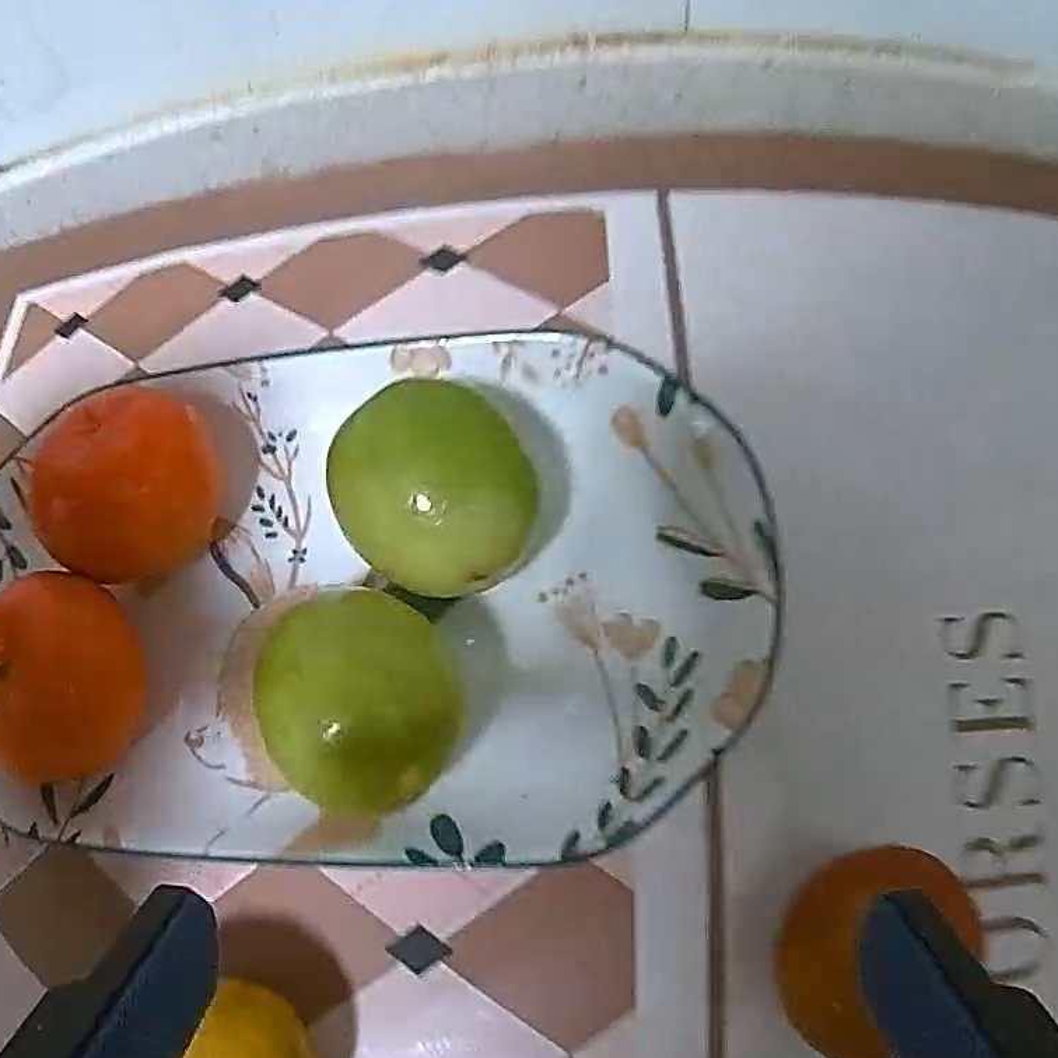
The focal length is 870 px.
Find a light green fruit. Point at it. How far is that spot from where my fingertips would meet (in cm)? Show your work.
Where the fingertips would meet: at (543, 895), depth ≈ 12.9 cm
Light green fruit: at (428, 475), depth ≈ 21.2 cm
Forward = object depth - fingertip depth = 21.2 - 12.9 = 8.3 cm
Right of the fingertips ≈ -2.8 cm
Down from the fingertips ≈ -8.2 cm
Distance = √(forward² + right² + down²) = √(8.3² + (-2.8)² + (-8.2)²) = 12.0 cm
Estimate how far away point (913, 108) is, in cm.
27.5
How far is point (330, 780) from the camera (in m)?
0.20
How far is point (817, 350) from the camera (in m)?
0.27
